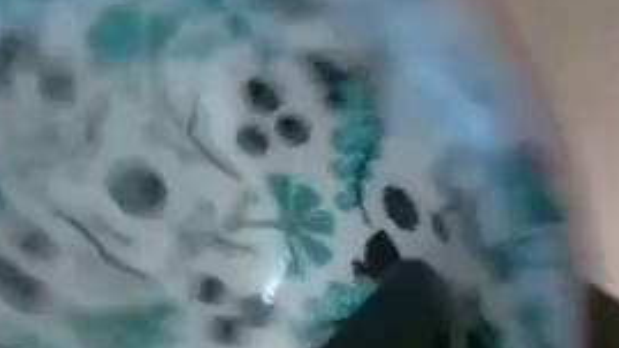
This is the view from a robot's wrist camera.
**Question:** How much farther from the viewer is the green-patterned mini bowl at (x=123, y=206) than point (x=341, y=5)?
[A] 23 mm
[B] 12 mm
**Answer:** [A] 23 mm

**Question:** So how far away from us is point (x=125, y=38) in this picture?
[A] 114 mm
[B] 55 mm
[C] 233 mm
[D] 27 mm
**Answer:** [A] 114 mm

**Question:** is point (x=196, y=220) further away than 200 mm from cam
[A] No
[B] Yes
**Answer:** [A] No

**Question:** Find the distance between point (x=590, y=67) and the camera.
[A] 57 mm
[B] 107 mm
**Answer:** [B] 107 mm

**Question:** What distance is point (x=125, y=256) from the camera at?
[A] 126 mm
[B] 198 mm
**Answer:** [A] 126 mm

**Question:** Looking at this photo, is point (x=346, y=344) or point (x=58, y=217) farther from where the picture was taken?
[A] point (x=346, y=344)
[B] point (x=58, y=217)
**Answer:** [B] point (x=58, y=217)

